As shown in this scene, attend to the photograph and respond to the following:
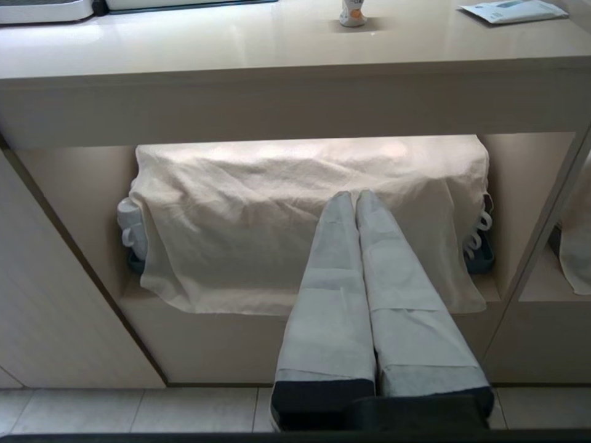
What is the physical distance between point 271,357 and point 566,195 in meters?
0.730

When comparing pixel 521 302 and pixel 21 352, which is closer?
pixel 521 302

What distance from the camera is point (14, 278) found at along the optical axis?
31.79 inches

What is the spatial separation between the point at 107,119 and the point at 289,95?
25.4 cm

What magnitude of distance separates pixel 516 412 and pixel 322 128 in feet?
3.133

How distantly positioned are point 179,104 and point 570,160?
0.558 m

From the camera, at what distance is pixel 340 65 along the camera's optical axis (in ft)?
1.573

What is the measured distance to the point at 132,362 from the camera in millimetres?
1030

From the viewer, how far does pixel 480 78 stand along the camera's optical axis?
18.72 inches

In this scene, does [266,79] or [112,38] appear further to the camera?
[112,38]

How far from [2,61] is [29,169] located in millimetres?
156

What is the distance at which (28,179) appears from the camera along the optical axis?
2.117ft

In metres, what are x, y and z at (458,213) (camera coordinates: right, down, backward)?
(0.322, -0.017, -0.764)

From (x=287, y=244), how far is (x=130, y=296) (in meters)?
0.365

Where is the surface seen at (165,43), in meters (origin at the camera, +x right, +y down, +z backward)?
(-0.183, -0.254, -0.584)

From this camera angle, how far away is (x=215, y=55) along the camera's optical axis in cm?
53.1

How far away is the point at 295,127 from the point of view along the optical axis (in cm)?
54.6

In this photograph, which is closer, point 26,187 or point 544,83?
point 544,83

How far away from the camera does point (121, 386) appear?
112.6 centimetres

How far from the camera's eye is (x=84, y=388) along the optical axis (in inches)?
45.45

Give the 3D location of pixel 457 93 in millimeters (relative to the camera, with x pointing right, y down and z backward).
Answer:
(205, -162, -492)

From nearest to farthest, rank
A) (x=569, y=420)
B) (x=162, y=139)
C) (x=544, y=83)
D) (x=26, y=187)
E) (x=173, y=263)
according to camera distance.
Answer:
(x=544, y=83) → (x=162, y=139) → (x=26, y=187) → (x=173, y=263) → (x=569, y=420)

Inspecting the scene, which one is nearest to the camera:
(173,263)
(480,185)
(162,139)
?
(162,139)
